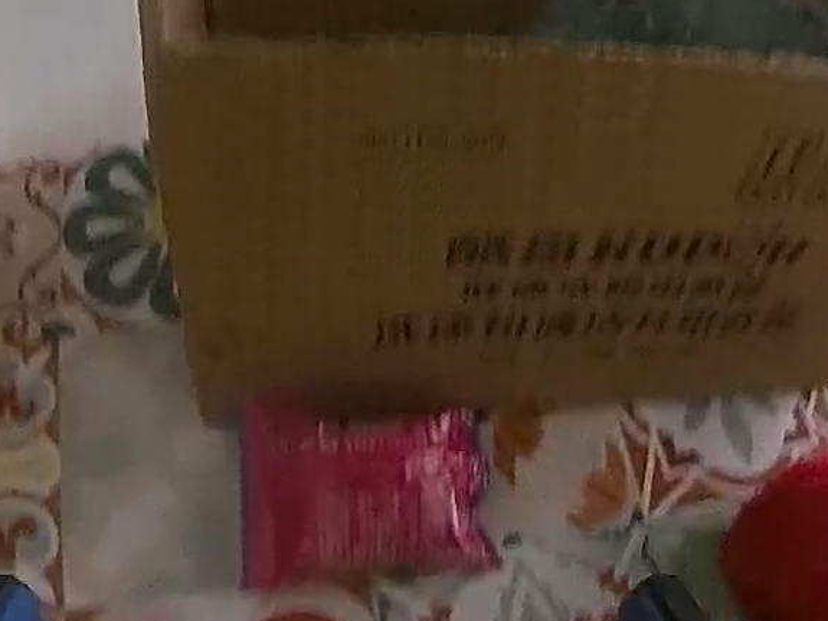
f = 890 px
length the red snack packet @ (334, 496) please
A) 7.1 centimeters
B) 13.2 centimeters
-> A
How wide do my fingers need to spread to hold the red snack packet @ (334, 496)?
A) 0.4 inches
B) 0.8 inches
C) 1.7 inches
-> C
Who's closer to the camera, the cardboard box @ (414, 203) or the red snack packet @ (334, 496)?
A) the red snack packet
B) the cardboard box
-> B
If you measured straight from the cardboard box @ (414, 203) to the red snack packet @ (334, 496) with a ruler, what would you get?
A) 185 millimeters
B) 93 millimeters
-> B
